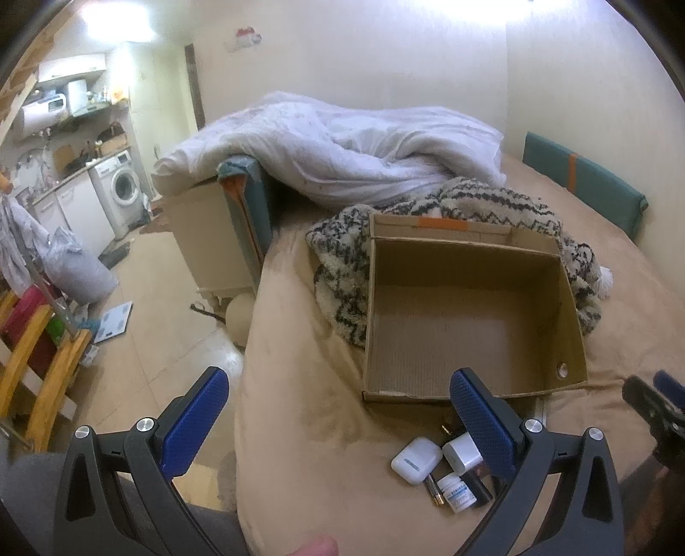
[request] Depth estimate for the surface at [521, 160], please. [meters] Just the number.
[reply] 1.320
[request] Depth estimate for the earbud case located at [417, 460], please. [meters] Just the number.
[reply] 0.232
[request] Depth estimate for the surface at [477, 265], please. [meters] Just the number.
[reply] 0.326
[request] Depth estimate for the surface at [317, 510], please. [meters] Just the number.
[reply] 0.211
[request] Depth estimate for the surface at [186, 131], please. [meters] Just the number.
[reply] 2.662
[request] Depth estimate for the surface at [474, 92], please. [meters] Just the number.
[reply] 1.226
